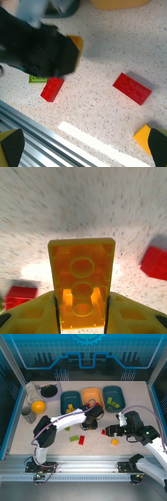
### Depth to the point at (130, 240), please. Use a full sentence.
Seen from the camera, the point at (130, 240) lies at a depth of 158 millimetres.

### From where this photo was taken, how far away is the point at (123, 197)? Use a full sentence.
Looking through the camera, the point at (123, 197) is about 140 millimetres away.

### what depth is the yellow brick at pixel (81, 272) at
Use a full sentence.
The yellow brick at pixel (81, 272) appears at a camera distance of 73 millimetres.

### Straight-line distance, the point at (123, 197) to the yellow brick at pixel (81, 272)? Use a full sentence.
distance from the point at (123, 197) to the yellow brick at pixel (81, 272) is roughly 104 millimetres

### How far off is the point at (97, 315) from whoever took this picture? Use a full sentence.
Seen from the camera, the point at (97, 315) lies at a depth of 83 millimetres.

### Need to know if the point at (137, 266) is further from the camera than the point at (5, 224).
yes

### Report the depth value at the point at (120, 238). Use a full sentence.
The distance between the lens and the point at (120, 238) is 155 millimetres.

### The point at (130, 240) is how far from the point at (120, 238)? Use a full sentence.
A straight line from the point at (120, 238) to the point at (130, 240) would be 12 millimetres long.

